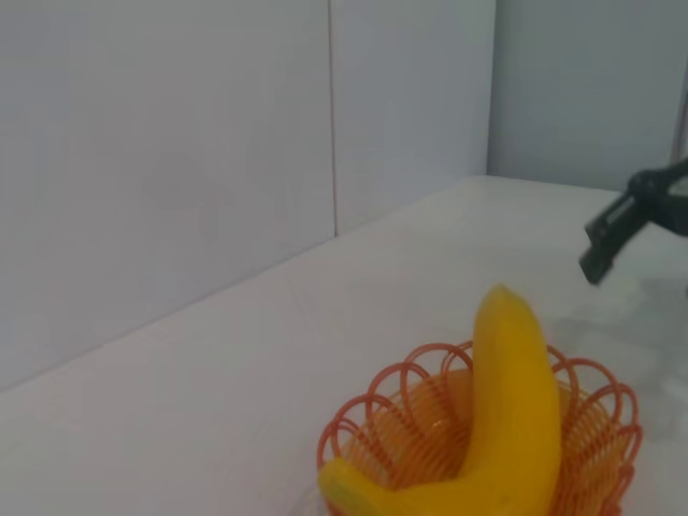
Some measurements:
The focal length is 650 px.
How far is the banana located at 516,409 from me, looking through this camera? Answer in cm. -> About 29.2 cm.
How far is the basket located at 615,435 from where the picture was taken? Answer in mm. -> About 299 mm.
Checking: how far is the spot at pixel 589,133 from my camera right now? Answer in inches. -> About 33.0 in.
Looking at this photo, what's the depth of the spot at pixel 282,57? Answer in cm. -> About 55.2 cm.
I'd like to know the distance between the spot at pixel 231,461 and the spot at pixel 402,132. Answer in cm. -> About 47.9 cm.
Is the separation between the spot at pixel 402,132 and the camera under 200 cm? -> Yes.
